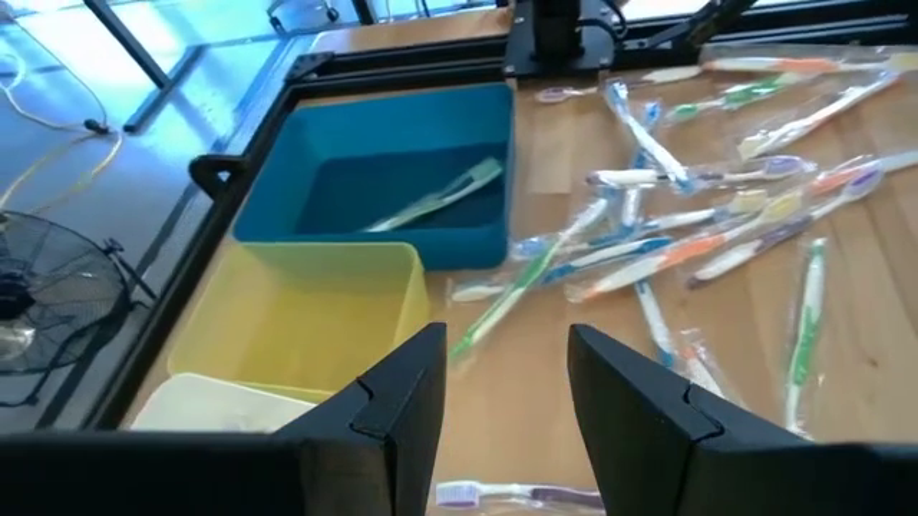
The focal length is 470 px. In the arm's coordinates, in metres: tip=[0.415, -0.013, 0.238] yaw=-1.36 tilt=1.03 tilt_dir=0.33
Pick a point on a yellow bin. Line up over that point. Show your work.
Yellow bin: pixel (309, 308)
Going straight down, the gripper lands: below the image
Gap right in the image ≈ -0.205 m
Gap up in the image ≈ 0.183 m
Image right, in the arm's axes = (cos(yaw), sin(yaw)) = (cos(-1.36), sin(-1.36)) = (0.209, -0.978)
Image up, in the arm's axes = (-sin(yaw), cos(yaw)) = (0.978, 0.209)
Move = gap right * image right + gap up * image up = -0.205 * (0.209, -0.978) + 0.183 * (0.978, 0.209) = (0.136, 0.239) m
New position = tip + move = (0.415, -0.013) + (0.136, 0.239) = (0.551, 0.226) m
Distance to move = sqrt(0.136^2 + 0.239^2) = 0.275 m
Lined up to begin with (within 0.02 m)? 0.275 >= 0.02, so no
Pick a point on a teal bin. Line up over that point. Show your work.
Teal bin: pixel (376, 175)
Going straight down, the gripper lands: below the image
Gap right in the image ≈ -0.156 m
Gap up in the image ≈ 0.349 m
Image right, in the arm's axes = (cos(yaw), sin(yaw)) = (cos(-1.36), sin(-1.36)) = (0.209, -0.978)
Image up, in the arm's axes = (-sin(yaw), cos(yaw)) = (0.978, 0.209)
Move = gap right * image right + gap up * image up = -0.156 * (0.209, -0.978) + 0.349 * (0.978, 0.209) = (0.309, 0.226) m
New position = tip + move = (0.415, -0.013) + (0.309, 0.226) = (0.724, 0.213) m
Distance to move = sqrt(0.309^2 + 0.226^2) = 0.383 m
Lined up to begin with (within 0.02 m)? 0.383 >= 0.02, so no
